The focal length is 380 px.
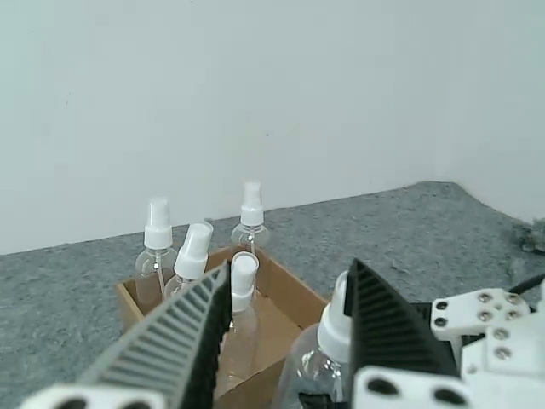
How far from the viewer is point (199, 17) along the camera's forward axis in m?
0.50

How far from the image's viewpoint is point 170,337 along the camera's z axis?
9.1 cm

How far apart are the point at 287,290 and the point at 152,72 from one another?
0.33m

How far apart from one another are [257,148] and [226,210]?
0.12m

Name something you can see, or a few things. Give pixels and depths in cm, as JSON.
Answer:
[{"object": "held bottle", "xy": [327, 337], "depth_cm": 18.5}, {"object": "white wall", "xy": [272, 93], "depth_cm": 60.7}]

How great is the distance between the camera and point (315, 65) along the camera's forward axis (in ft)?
2.04

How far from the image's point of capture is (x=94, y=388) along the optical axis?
0.243ft

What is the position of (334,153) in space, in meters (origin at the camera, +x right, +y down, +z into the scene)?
(0.119, -0.101, 0.729)

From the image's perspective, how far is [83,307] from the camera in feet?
1.43

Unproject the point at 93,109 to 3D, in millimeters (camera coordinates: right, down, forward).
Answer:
(-227, -124, 490)

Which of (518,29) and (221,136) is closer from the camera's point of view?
(221,136)

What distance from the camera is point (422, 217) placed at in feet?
2.43

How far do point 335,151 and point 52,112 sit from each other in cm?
46.5

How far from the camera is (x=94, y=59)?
1.530 ft

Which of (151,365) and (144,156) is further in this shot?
(144,156)

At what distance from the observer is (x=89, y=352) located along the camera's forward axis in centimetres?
38.3

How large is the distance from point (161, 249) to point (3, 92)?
273 millimetres

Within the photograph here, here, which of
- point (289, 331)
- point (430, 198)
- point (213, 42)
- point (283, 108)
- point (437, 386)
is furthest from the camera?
point (430, 198)
